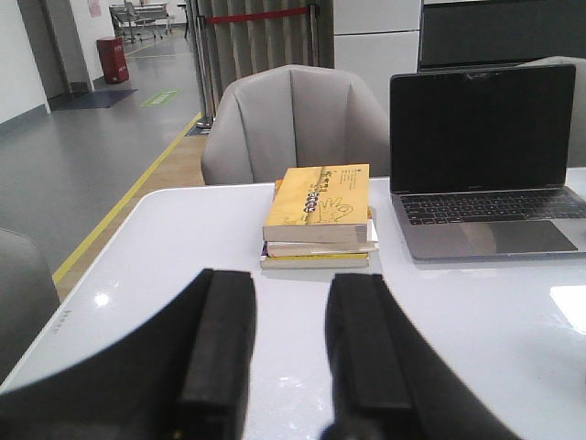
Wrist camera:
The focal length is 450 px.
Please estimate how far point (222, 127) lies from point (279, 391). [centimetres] 74.4
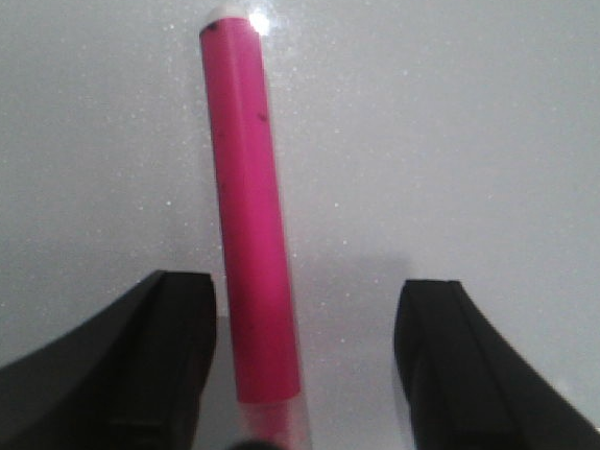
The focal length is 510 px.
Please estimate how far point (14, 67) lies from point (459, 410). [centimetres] 14.1
